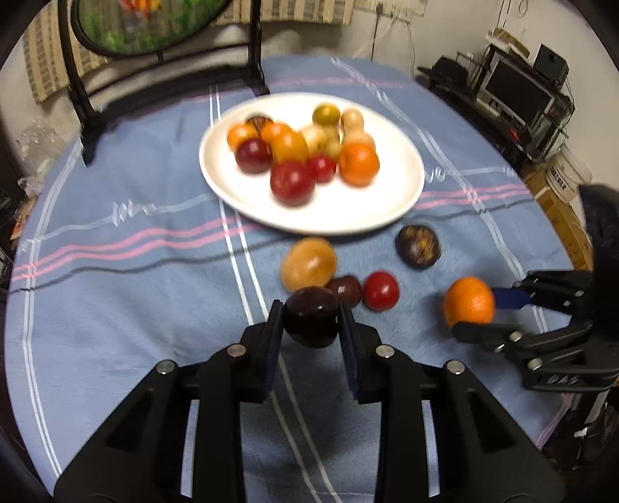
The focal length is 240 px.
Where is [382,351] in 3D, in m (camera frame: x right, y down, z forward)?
(0.026, 0.038, 0.076)

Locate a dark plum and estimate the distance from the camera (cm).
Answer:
[312, 320], 10.6 cm

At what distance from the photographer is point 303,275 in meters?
0.163

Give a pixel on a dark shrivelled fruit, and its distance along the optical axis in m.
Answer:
(418, 246), 0.199 m

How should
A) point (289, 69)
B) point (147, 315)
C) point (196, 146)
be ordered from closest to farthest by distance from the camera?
point (147, 315) < point (196, 146) < point (289, 69)

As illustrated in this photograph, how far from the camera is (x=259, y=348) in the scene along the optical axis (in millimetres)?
81

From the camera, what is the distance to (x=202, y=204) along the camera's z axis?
0.221 meters

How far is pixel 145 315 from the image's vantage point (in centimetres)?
15.6

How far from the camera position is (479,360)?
162 mm

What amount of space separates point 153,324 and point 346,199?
0.706ft

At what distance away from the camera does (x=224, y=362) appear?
0.229ft

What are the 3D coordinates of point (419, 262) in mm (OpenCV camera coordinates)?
(99, 16, 198)

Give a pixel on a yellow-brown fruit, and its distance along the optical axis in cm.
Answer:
(308,263), 16.4 cm

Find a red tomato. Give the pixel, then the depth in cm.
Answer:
(381, 291), 17.1 cm

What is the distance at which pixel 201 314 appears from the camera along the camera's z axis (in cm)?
16.7

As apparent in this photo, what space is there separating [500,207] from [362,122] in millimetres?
242

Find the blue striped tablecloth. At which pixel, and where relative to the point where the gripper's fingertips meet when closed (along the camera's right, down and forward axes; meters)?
(128,294), offset (-0.159, 0.009, 0.031)

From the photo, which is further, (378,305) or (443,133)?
(443,133)

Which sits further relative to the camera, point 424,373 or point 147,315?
point 147,315

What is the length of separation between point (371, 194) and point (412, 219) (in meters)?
0.051

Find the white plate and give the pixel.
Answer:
[391, 209]

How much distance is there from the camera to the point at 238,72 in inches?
13.27

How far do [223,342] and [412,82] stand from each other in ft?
2.253
